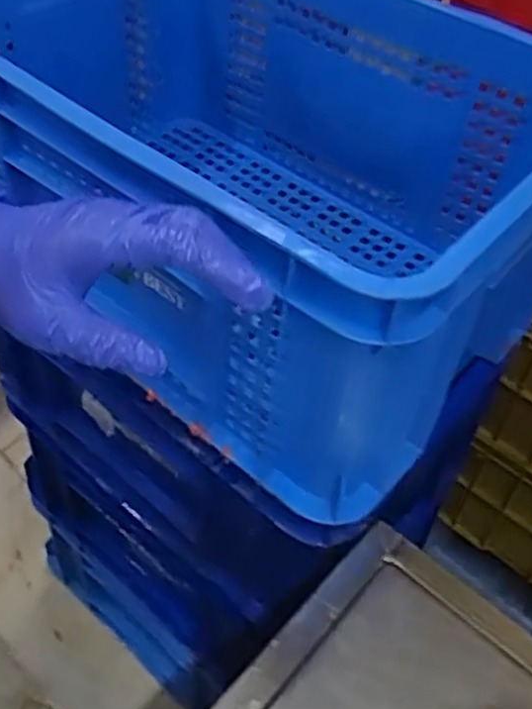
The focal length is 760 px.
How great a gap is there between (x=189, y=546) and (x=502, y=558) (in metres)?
0.612

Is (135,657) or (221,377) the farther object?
(135,657)

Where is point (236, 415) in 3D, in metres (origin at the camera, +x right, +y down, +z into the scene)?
(-0.024, 0.047, 0.608)

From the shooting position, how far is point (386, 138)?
76.8 cm

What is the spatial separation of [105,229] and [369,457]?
304mm

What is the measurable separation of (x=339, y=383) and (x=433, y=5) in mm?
352

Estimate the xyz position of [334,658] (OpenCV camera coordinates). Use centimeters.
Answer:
(4.7, 20.8, 54.7)

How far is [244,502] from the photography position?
65.2 centimetres

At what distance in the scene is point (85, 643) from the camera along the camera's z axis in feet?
4.033

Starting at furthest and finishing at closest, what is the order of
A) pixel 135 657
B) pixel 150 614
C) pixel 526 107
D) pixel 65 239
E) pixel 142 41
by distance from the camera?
pixel 135 657 → pixel 150 614 → pixel 142 41 → pixel 526 107 → pixel 65 239

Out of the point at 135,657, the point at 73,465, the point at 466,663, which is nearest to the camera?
the point at 466,663

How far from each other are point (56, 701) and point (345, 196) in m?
0.872

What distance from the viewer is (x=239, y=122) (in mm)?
877

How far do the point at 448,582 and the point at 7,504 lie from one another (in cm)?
97.2

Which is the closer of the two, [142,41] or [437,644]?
[437,644]

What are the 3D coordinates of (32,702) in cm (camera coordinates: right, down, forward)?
(-35.1, 51.6, 117.2)

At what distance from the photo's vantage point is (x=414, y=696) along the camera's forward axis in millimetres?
534

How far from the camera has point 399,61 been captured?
0.694 m

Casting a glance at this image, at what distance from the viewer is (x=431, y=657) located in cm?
55.3

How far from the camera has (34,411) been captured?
2.961 feet

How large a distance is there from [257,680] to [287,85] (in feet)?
1.902

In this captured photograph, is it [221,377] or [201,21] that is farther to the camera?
[201,21]

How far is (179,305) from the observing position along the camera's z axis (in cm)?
58.7
